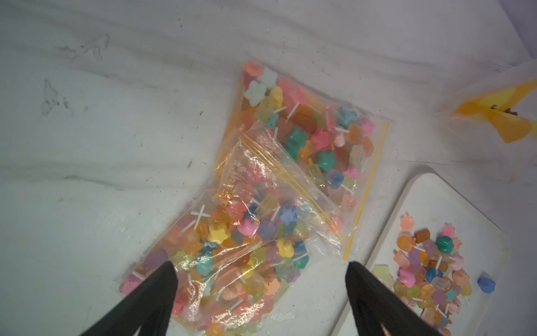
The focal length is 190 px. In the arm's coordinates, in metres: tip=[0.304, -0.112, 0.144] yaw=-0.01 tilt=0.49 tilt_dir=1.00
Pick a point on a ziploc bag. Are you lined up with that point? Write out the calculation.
Ziploc bag: pixel (258, 228)
Going straight down, the gripper lands at: (236, 210)
Gap right in the image ≈ 0.023 m
Gap up in the image ≈ -0.021 m
Image right, in the arm's axes = (cos(yaw), sin(yaw)) = (cos(-0.01), sin(-0.01)) = (1.000, -0.010)
Image up, in the arm's axes = (-sin(yaw), cos(yaw)) = (0.010, 1.000)
Move = gap right * image right + gap up * image up = 0.023 * (1.000, -0.010) + (-0.021) * (0.010, 1.000) = (0.023, -0.021) m
New position = tip + move = (0.304, -0.112) + (0.023, -0.021) = (0.327, -0.133) m
Length of the move = sqrt(0.023^2 + (-0.021)^2) = 0.031 m
Lined up (within 0.02 m)? 0.031 >= 0.02, so no
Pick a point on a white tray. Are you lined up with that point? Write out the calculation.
White tray: pixel (429, 200)
Going straight down, the gripper lands at: (236, 210)
Gap right in the image ≈ 0.286 m
Gap up in the image ≈ -0.008 m, after correcting for the viewing angle (in raw pixels, the point is above the landing spot)
Image right, in the arm's axes = (cos(yaw), sin(yaw)) = (cos(-0.01), sin(-0.01)) = (1.000, -0.010)
Image up, in the arm's axes = (-sin(yaw), cos(yaw)) = (0.010, 1.000)
Move = gap right * image right + gap up * image up = 0.286 * (1.000, -0.010) + (-0.008) * (0.010, 1.000) = (0.286, -0.011) m
New position = tip + move = (0.304, -0.112) + (0.286, -0.011) = (0.590, -0.123) m
Length of the move = sqrt(0.286^2 + (-0.011)^2) = 0.286 m
Lined up (within 0.02 m)? 0.286 >= 0.02, so no
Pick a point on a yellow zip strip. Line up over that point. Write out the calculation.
Yellow zip strip: pixel (386, 124)
Going straight down, the gripper lands at: (236, 210)
Gap right in the image ≈ 0.200 m
Gap up in the image ≈ 0.093 m
Image right, in the arm's axes = (cos(yaw), sin(yaw)) = (cos(-0.01), sin(-0.01)) = (1.000, -0.010)
Image up, in the arm's axes = (-sin(yaw), cos(yaw)) = (0.010, 1.000)
Move = gap right * image right + gap up * image up = 0.200 * (1.000, -0.010) + 0.093 * (0.010, 1.000) = (0.201, 0.091) m
New position = tip + move = (0.304, -0.112) + (0.201, 0.091) = (0.505, -0.021) m
Length of the move = sqrt(0.201^2 + 0.091^2) = 0.221 m
Lined up before the move (within 0.02 m)? 0.221 >= 0.02, so no
